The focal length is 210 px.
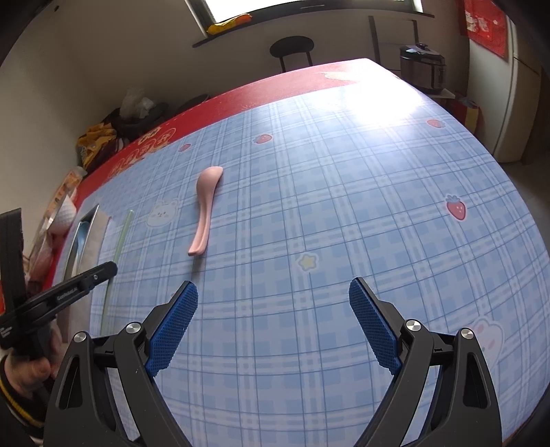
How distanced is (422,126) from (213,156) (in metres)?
0.32

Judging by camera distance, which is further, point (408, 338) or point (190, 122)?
point (190, 122)

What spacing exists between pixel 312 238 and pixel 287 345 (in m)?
0.09

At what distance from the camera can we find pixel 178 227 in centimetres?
25.3

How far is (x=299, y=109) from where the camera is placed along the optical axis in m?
0.32

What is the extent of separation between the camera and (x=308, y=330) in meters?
0.14

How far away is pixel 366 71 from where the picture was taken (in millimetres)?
363

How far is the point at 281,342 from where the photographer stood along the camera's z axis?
0.478 feet

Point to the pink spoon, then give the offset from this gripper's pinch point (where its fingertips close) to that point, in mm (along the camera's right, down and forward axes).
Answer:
(205, 213), offset (-78, -54, 110)

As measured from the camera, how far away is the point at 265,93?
0.41 metres

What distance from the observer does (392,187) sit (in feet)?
0.61

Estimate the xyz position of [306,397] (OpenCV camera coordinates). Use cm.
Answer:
(2.6, 12.2, 11.6)

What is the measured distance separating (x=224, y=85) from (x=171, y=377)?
135.4 centimetres

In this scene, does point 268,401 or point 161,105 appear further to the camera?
point 161,105

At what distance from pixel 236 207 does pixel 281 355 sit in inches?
6.29

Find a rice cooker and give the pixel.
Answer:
(423, 65)

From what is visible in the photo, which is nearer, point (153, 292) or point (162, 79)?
point (153, 292)

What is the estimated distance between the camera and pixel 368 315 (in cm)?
8.5

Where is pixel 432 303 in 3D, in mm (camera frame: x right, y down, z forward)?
(124, 57, 120)
